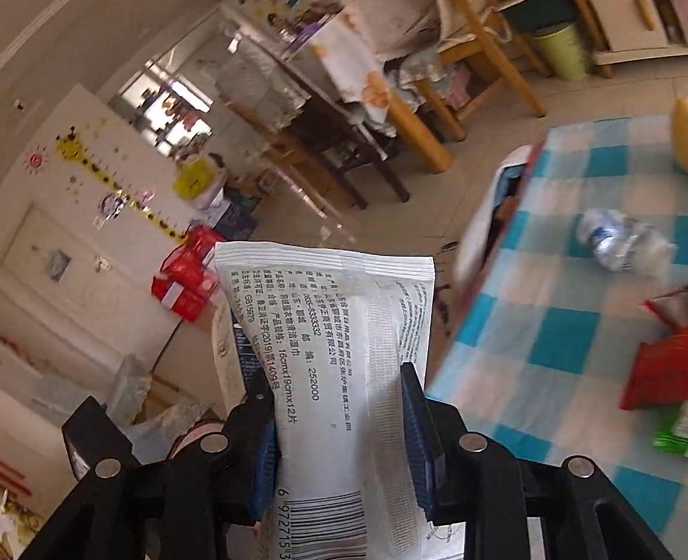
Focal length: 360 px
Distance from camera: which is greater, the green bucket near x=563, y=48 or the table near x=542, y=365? Between the green bucket near x=563, y=48 and the table near x=542, y=365, the object deeper in the scene is the green bucket.
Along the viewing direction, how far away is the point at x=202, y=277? From where the picture was taken, the point at x=202, y=277 is about 292.6 cm away.
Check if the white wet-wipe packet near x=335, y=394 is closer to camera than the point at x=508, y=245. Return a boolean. true
